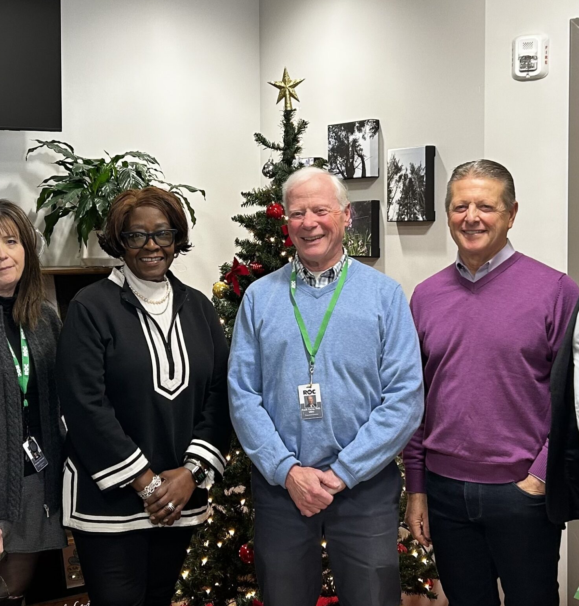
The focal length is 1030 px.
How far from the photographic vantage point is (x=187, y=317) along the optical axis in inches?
107

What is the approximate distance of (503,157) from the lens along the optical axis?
342cm

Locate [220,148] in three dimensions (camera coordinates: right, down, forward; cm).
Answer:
(-31, -68, 463)

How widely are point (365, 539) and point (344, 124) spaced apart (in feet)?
6.93

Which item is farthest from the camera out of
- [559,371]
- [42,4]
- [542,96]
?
[42,4]

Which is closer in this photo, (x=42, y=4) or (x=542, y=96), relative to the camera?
(x=542, y=96)

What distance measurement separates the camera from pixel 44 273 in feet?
12.7

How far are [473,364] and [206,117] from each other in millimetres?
2404

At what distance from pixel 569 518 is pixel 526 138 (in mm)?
1393

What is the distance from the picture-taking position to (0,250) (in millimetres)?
2625

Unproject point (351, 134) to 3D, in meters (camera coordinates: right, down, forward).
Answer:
(0.25, -0.67, 4.15)

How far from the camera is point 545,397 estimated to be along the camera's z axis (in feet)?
8.33

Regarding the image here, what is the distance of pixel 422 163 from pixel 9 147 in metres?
1.60

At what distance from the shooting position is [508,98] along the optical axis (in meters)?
3.40

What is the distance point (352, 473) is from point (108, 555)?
65cm

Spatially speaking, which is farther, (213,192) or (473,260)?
(213,192)

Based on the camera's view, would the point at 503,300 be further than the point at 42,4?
No

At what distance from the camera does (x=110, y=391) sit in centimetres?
259

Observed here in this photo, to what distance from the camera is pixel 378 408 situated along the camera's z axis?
2.51 m

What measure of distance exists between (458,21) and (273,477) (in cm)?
191

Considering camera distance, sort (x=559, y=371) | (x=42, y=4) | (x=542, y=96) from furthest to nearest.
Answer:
1. (x=42, y=4)
2. (x=542, y=96)
3. (x=559, y=371)

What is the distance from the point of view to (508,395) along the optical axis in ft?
8.29

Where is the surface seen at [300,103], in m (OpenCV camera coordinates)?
(0.05, -0.85, 4.47)
